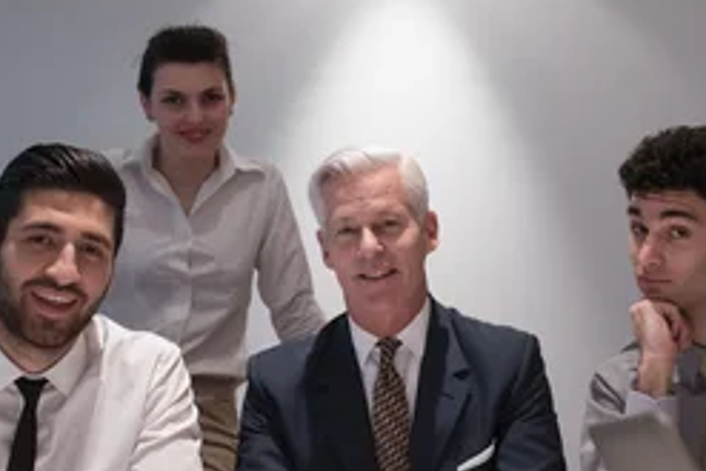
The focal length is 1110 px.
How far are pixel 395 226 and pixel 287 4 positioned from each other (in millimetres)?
2323

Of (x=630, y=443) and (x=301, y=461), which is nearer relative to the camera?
(x=630, y=443)

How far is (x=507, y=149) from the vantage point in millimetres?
4045

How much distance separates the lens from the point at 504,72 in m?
4.09

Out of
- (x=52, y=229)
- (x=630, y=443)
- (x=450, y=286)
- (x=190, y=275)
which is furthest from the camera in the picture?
(x=450, y=286)

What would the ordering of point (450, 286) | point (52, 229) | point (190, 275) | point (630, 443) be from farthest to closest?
1. point (450, 286)
2. point (190, 275)
3. point (52, 229)
4. point (630, 443)

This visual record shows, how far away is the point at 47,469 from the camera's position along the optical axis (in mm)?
1903

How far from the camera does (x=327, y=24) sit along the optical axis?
13.8 feet

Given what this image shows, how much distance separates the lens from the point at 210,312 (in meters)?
3.12

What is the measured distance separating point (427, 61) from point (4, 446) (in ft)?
8.47

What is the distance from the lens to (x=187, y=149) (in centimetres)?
310

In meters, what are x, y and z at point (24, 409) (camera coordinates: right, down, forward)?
(-0.53, 0.29, 1.89)

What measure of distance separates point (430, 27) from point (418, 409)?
7.96ft

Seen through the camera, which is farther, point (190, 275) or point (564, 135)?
point (564, 135)

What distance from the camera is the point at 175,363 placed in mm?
2075

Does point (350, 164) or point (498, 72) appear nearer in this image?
point (350, 164)

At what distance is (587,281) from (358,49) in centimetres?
120

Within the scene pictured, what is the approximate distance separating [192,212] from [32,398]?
1.30 m

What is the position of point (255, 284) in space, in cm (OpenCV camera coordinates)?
(-30, 16, 355)

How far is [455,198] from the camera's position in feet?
13.3

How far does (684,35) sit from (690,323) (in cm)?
212

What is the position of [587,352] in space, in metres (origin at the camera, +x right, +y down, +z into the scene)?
(0.84, 0.42, 3.90)

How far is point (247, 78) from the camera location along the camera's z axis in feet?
13.8
